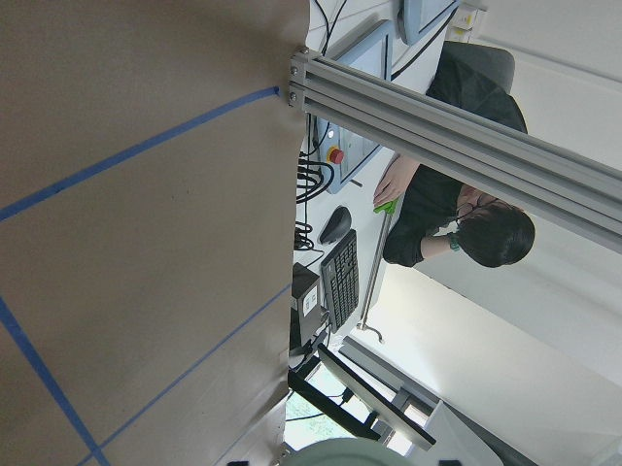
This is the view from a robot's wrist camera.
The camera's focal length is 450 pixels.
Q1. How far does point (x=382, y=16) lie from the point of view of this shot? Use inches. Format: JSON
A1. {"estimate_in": 33.0}

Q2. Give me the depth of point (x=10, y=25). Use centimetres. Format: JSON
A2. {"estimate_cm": 29.4}

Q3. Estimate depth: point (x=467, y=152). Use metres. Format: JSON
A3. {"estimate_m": 0.448}

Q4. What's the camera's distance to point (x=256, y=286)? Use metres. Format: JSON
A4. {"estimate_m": 0.727}

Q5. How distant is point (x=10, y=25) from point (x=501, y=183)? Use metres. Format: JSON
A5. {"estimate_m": 0.425}

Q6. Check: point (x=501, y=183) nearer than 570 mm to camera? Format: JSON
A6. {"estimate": true}

